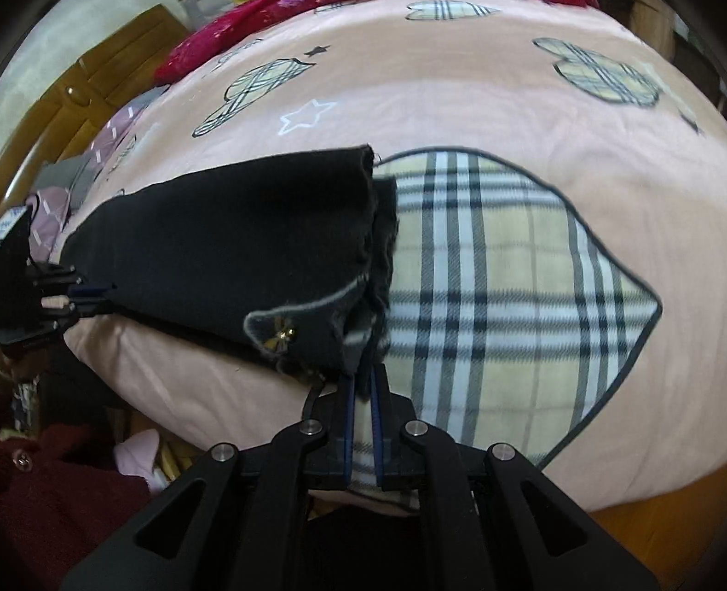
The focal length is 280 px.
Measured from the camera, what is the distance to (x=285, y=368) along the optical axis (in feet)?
0.45

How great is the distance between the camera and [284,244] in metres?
0.14

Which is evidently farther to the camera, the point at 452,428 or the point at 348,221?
the point at 348,221

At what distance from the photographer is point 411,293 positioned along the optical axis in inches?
5.31

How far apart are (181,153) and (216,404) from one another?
14.19 inches

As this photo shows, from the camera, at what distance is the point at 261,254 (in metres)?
0.15

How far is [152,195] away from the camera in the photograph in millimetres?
206

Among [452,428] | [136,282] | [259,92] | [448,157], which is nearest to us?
[452,428]

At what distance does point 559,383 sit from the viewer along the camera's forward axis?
101 mm

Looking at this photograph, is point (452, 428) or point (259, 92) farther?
point (259, 92)

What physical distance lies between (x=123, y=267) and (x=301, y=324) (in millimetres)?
228

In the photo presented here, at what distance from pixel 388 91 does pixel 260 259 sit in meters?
0.19

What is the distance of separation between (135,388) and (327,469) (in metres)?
0.24

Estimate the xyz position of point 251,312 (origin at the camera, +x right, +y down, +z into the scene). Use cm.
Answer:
(-5.6, 0.8, 13.4)

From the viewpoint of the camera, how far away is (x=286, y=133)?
8.76 inches

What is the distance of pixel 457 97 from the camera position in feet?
0.59

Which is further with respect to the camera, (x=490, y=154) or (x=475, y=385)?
(x=490, y=154)

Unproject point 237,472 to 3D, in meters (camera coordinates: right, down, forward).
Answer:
(-0.033, 0.047, 0.059)

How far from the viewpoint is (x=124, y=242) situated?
208 millimetres

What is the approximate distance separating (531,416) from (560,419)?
16mm

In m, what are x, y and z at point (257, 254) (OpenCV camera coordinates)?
(-0.058, -0.022, 0.147)

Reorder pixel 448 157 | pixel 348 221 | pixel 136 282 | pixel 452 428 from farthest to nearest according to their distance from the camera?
pixel 136 282
pixel 448 157
pixel 348 221
pixel 452 428

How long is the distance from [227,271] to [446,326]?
0.401 ft
